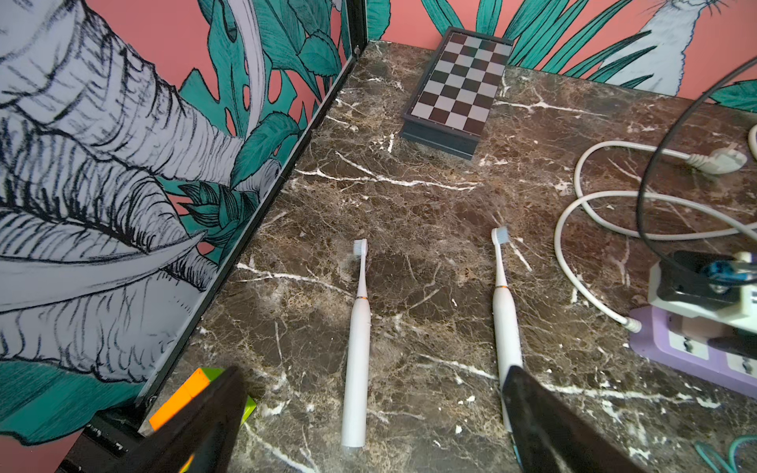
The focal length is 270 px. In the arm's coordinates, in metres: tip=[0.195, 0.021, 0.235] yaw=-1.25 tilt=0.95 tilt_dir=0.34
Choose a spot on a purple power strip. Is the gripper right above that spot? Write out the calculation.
Purple power strip: at (653, 342)
Going straight down, the gripper lands at: (378, 378)
Gap right in the image ≈ 0.285 m
Gap up in the image ≈ 0.030 m
Image right, in the arm's axes = (cos(yaw), sin(yaw)) = (cos(-1.25), sin(-1.25)) = (0.315, -0.949)
Image up, in the arm's axes = (-sin(yaw), cos(yaw)) = (0.949, 0.315)
Move = gap right × image right + gap up × image up = 0.285 × (0.315, -0.949) + 0.030 × (0.949, 0.315) = (0.118, -0.261) m
Goal = tip + move = (0.195, 0.021) + (0.118, -0.261) = (0.313, -0.240) m
Length of the move = √(0.118² + (-0.261)²) = 0.286 m
Lined up (within 0.02 m)? 0.286 ≥ 0.02, so no
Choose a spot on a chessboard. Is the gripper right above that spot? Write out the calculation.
Chessboard: at (445, 115)
Going straight down, the gripper lands at: (378, 378)
Gap right in the image ≈ 0.112 m
Gap up in the image ≈ 0.339 m
Image right, in the arm's axes = (cos(yaw), sin(yaw)) = (cos(-1.25), sin(-1.25)) = (0.315, -0.949)
Image up, in the arm's axes = (-sin(yaw), cos(yaw)) = (0.949, 0.315)
Move = gap right × image right + gap up × image up = 0.112 × (0.315, -0.949) + 0.339 × (0.949, 0.315) = (0.357, 0.000) m
Goal = tip + move = (0.195, 0.021) + (0.357, 0.000) = (0.552, 0.021) m
Length of the move = √(0.357² + 0.000²) = 0.357 m
Lined up (within 0.02 m)? 0.357 ≥ 0.02, so no
